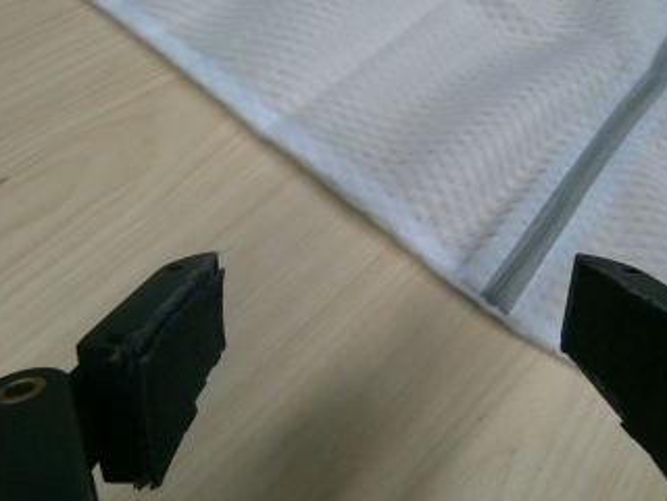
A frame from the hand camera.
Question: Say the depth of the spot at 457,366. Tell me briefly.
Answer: About 6.1 inches.

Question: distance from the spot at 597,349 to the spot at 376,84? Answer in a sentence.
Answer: I'd say 6.2 inches.

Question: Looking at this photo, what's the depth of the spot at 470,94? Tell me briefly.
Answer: Close to 8.1 inches.

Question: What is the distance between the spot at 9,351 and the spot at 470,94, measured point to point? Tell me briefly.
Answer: Looks like 8.1 inches.

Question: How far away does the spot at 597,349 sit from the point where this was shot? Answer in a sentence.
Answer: It's 3.3 inches away.

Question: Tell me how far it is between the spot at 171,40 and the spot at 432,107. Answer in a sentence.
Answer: I'd say 4.9 inches.

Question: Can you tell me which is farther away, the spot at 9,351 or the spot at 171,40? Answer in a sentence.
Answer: The spot at 171,40 is the more distant one.

